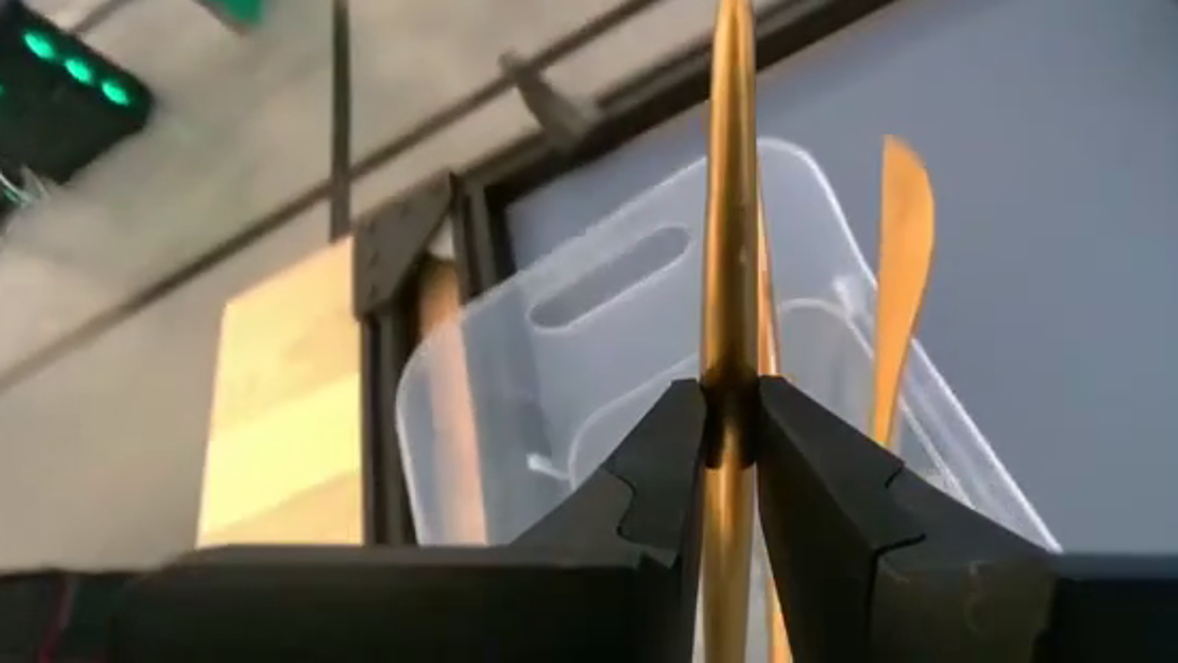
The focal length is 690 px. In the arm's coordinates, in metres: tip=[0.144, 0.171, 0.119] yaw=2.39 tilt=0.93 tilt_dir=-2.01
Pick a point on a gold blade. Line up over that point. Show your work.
Gold blade: pixel (727, 393)
Spot straight below the gripper: (851, 538)
Gap right in the image ≈ 0.004 m
Gap up in the image ≈ -0.002 m
Image right, in the arm's axes = (cos(yaw), sin(yaw)) = (cos(2.39), sin(2.39)) = (-0.731, 0.683)
Image up, in the arm's axes = (-sin(yaw), cos(yaw)) = (-0.683, -0.731)
Move = gap right × image right + gap up × image up = 0.004 × (-0.731, 0.683) + (-0.002) × (-0.683, -0.731) = (-0.002, 0.004) m
New position = tip + move = (0.144, 0.171) + (-0.002, 0.004) = (0.142, 0.175) m
Distance to move = √((-0.002)² + 0.004²) = 0.004 m
Lined up before moving (within 0.02 m)? 0.004 < 0.02, so yes
